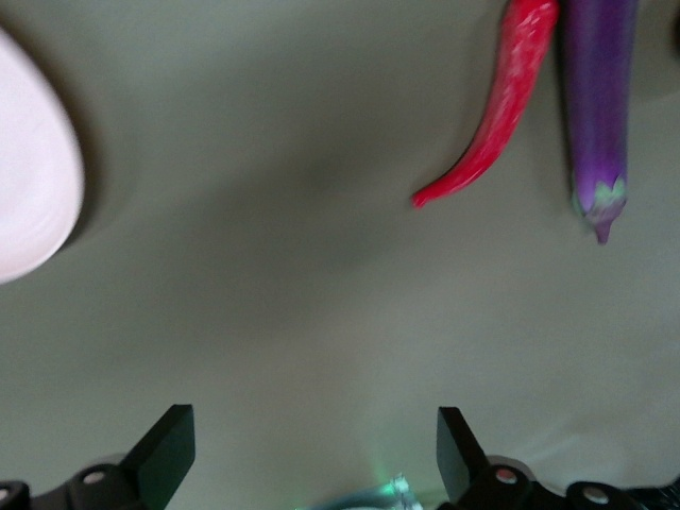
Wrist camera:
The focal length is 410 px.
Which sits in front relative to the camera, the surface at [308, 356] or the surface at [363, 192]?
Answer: surface at [363, 192]
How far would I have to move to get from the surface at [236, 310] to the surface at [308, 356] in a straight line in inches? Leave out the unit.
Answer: 3.5
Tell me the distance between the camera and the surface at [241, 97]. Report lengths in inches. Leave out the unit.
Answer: 10.7
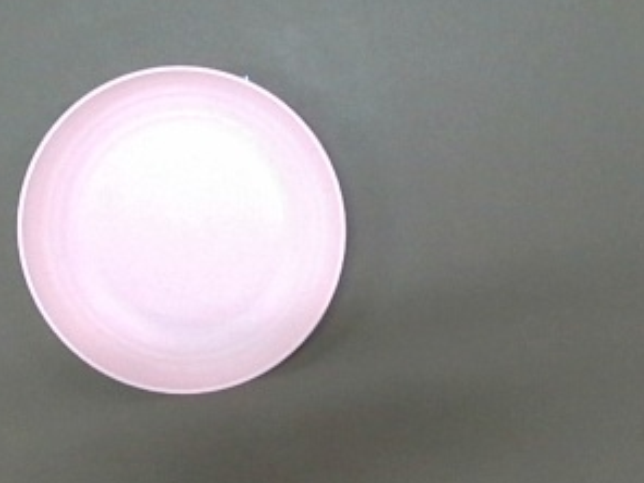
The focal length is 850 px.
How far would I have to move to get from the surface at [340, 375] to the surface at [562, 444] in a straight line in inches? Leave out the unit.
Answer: 5.9
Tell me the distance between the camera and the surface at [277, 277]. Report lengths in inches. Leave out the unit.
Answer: 20.5
